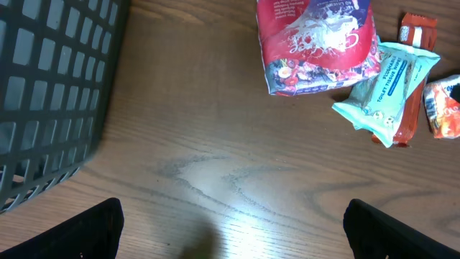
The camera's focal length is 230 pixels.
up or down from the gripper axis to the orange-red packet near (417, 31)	Up
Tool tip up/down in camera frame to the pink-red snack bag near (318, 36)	Up
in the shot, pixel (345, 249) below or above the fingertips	Below
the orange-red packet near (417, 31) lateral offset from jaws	0.240 m to the right
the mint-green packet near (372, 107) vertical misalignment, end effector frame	0.027 m down
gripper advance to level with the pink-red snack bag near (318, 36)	0.211 m
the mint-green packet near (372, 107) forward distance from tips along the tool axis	0.193 m
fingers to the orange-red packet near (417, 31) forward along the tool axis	0.254 m
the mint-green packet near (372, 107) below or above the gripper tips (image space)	Above
